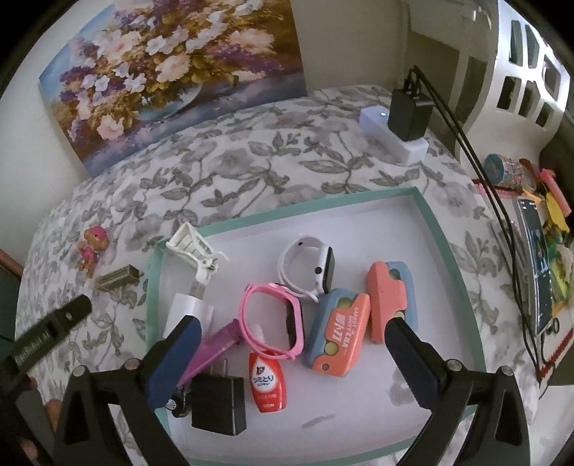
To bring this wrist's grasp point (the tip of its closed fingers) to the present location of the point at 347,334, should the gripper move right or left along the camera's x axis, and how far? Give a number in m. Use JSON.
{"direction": "right", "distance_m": 0.043}

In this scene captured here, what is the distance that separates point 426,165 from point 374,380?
11.24 inches

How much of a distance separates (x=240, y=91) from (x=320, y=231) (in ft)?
1.147

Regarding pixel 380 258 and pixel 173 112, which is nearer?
pixel 380 258

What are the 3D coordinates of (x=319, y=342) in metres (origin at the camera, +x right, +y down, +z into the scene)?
(0.023, 0.070, 0.160)

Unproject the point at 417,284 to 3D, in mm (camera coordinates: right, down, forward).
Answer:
(122, 30, 187)

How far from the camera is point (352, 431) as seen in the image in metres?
0.139

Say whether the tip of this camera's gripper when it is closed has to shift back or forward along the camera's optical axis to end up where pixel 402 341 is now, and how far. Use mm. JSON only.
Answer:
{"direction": "back", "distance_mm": 46}

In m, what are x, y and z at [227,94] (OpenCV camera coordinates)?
(-0.128, -0.319, 0.347)

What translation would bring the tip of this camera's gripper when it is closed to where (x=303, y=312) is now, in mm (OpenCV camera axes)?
(10, 17, 64)

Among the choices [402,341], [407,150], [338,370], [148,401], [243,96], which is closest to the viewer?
[148,401]

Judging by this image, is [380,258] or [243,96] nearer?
[380,258]

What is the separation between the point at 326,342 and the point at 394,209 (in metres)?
0.161

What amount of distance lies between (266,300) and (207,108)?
0.407 m

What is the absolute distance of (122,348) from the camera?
0.198 metres

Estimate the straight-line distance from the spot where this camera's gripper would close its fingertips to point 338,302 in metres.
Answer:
0.057

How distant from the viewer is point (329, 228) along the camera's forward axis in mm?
226

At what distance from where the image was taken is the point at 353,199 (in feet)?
0.699

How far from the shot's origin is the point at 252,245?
23.0 centimetres

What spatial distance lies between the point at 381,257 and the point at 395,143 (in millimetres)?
171

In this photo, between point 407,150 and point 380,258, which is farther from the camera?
point 407,150

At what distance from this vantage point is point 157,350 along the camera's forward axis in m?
0.070

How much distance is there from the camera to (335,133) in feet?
0.990

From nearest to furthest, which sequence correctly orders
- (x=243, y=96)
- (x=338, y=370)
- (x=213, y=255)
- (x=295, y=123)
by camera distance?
(x=338, y=370)
(x=213, y=255)
(x=295, y=123)
(x=243, y=96)

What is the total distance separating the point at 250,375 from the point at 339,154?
0.931ft

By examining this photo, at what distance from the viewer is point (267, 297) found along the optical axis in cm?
20.4

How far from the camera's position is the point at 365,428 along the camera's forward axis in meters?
0.138
